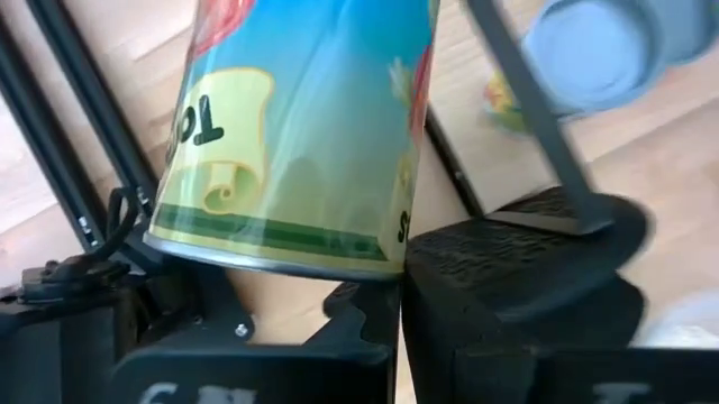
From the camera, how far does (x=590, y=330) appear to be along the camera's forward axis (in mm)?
280

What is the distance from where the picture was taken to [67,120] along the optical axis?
313 millimetres

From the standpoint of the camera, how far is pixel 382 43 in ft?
0.270

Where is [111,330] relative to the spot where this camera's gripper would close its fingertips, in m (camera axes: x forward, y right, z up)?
(0.067, -0.133, -0.042)

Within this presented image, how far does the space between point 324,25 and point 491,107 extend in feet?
0.694

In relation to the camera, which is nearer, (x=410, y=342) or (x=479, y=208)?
(x=410, y=342)

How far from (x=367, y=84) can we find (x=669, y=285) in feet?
1.149

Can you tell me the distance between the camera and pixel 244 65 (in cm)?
7.7

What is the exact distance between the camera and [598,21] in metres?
0.258

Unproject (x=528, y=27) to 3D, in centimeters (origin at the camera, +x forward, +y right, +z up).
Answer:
(26.1, 12.0, 12.9)

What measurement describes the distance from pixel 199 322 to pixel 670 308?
0.388m

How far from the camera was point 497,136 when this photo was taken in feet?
0.855

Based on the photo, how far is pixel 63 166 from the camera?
0.293 metres

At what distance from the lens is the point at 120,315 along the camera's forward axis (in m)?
0.185

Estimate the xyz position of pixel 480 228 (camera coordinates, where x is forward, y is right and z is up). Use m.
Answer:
(0.253, 0.082, -0.016)

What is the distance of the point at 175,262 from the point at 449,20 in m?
0.277

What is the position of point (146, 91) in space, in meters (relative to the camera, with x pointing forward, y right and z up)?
(0.312, -0.188, 0.099)

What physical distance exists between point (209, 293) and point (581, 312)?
293 millimetres

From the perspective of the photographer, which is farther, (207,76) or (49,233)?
(49,233)

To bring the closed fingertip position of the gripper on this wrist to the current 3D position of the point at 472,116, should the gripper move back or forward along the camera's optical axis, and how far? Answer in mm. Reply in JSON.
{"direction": "forward", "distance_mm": 152}

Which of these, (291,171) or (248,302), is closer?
(291,171)

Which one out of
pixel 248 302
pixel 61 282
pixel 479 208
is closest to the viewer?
pixel 61 282

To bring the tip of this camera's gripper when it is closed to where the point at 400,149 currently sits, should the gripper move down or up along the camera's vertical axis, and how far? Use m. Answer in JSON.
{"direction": "up", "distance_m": 0.032}

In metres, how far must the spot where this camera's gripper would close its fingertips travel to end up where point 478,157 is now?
0.177

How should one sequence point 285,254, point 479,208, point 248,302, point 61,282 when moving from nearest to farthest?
point 285,254 → point 61,282 → point 479,208 → point 248,302

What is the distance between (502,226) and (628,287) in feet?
0.451

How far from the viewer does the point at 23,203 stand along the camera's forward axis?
29.9cm
